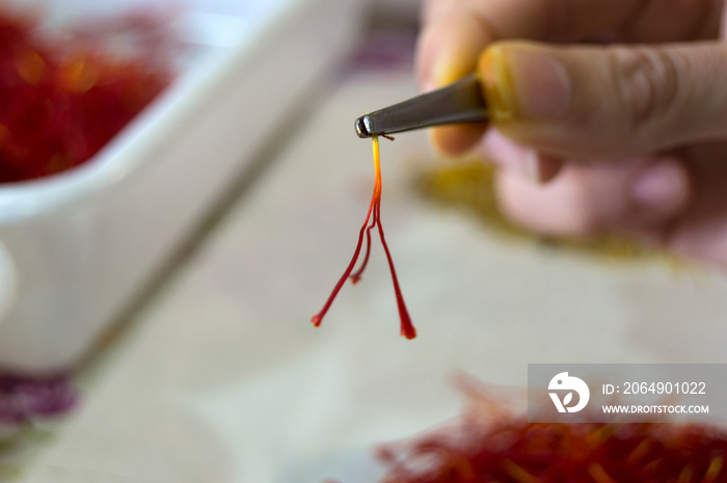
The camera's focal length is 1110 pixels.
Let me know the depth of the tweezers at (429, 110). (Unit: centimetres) 19.4 centimetres
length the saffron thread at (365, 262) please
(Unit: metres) 0.034 metres
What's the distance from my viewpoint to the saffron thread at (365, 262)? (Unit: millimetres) 195 millimetres
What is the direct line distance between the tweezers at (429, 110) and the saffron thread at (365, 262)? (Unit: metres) 0.029 metres
